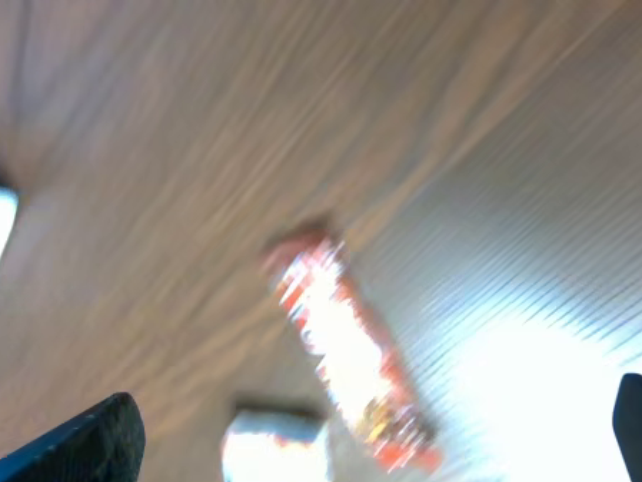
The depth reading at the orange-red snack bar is 0.32 m.
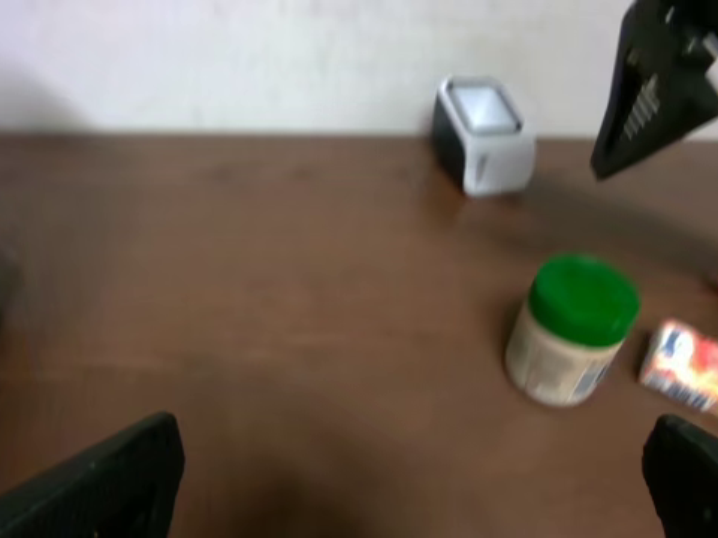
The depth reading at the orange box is 0.34 m.
